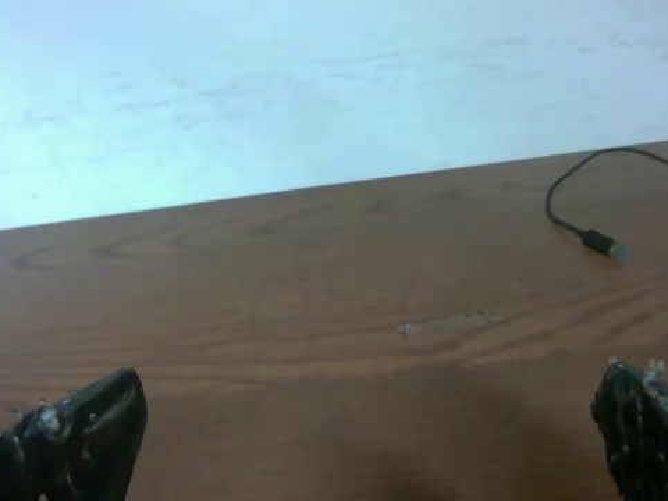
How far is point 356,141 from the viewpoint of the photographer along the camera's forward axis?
1.926 ft

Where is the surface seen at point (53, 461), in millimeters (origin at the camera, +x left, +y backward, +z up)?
(42, -71, -32)

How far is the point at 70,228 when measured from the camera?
63.9 centimetres

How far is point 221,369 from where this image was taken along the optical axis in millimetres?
357

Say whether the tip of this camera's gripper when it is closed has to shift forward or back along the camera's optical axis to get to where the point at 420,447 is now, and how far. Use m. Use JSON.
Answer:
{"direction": "forward", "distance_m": 0.174}

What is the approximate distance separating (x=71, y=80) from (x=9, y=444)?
60.7cm

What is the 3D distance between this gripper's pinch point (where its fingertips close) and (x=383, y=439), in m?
0.202

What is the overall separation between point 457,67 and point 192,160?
35.8 centimetres

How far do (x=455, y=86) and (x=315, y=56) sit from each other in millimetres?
175

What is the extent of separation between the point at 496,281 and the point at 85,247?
49.6 cm

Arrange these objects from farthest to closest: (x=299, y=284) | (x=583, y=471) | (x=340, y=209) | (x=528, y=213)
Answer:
(x=340, y=209) → (x=528, y=213) → (x=299, y=284) → (x=583, y=471)

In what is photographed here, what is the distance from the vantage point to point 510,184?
0.535 meters

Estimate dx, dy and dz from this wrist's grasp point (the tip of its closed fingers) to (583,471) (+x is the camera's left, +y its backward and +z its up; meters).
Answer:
(-0.131, -0.143, -0.086)

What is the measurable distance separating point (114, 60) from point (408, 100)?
0.354 m

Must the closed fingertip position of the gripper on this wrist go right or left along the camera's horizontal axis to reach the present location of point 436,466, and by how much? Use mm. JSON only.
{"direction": "right", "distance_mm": 53}

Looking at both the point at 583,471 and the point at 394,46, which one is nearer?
the point at 583,471

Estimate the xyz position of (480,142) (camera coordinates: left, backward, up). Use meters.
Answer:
(-0.194, -0.582, 0.142)

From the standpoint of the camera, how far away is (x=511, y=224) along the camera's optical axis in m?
0.459

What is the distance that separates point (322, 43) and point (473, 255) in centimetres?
30.6

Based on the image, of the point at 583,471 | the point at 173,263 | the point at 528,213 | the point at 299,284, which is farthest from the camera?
the point at 173,263

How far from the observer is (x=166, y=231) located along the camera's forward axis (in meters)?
0.581

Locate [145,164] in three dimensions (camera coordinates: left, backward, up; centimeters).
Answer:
(24.8, -61.2, 11.4)

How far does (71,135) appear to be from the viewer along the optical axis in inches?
23.44

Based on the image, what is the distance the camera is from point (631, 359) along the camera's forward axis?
0.956 ft

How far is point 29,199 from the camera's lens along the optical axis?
645 millimetres

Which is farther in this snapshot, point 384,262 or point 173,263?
point 173,263
